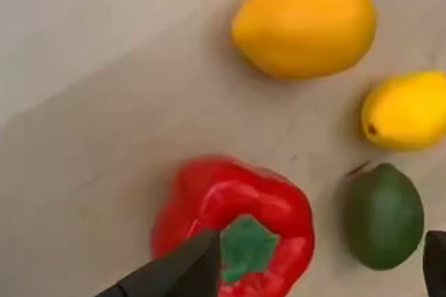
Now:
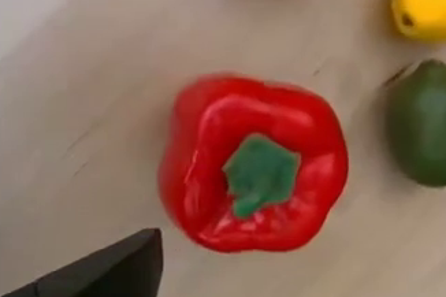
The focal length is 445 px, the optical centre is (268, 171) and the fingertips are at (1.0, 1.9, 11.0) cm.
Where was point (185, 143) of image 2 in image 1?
[185, 213]
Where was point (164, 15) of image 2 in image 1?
[178, 99]
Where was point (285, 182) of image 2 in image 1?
[263, 256]
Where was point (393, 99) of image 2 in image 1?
[352, 190]
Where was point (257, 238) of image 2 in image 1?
out of view
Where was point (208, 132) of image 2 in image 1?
[209, 207]
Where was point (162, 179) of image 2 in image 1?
[155, 238]
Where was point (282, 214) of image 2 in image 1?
[256, 282]
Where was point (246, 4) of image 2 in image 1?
[248, 100]
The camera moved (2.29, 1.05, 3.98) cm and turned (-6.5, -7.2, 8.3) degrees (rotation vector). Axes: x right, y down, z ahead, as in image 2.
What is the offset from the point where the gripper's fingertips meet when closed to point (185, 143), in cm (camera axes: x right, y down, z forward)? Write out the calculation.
Match in image 1: (185, 213)
Lens distortion: small
Without the rotation = (185, 213) rotated by (6.5, 7.2, -8.3) degrees = (245, 170)
Parallax in x = 245 - 185 = 60 px
Pixels from centre = 245 - 268 = -23 px
Depth = (focal length * move right - pixels from centre * move ahead) / parallax = (445 * 2.29 - (-23) * 3.98) / 60 = (1019.05 - (-91.54)) / 60 = 1110.59 / 60 = 18.5 cm
Right of the camera = (x - centre x) * depth / focal length = (185 - 268) * 18.5 / 445 = -3.5 cm
Down from the camera = (y - centre y) * depth / focal length = (143 - 171) * 18.5 / 445 = -1.2 cm
From the fingertips = (right, down, depth) - fingertips = (-3.5, -1.2, 18.5) - (1.0, 1.9, 11.0) = (-4.5, -3.1, 7.5) cm
Between the fingers? no
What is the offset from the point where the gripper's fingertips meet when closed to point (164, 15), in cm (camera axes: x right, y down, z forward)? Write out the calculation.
Match in image 1: (178, 99)
Lens distortion: small
Without the rotation = (178, 99) rotated by (6.5, 7.2, -8.3) degrees = (220, 58)
Parallax in x = 220 - 164 = 56 px
Pixels from centre = 220 - 268 = -48 px
Depth = (focal length * move right - pixels from centre * move ahead) / parallax = (445 * 2.29 - (-48) * 3.98) / 56 = (1019.05 - (-191.04)) / 56 = 1210.09 / 56 = 21.6 cm
Right of the camera = (x - centre x) * depth / focal length = (164 - 268) * 21.6 / 445 = -5.0 cm
Down from the camera = (y - centre y) * depth / focal length = (15 - 171) * 21.6 / 445 = -7.6 cm
From the fingertips = (right, down, depth) - fingertips = (-5.0, -7.6, 21.6) - (1.0, 1.9, 11.0) = (-6.0, -9.5, 10.6) cm
Between the fingers? no
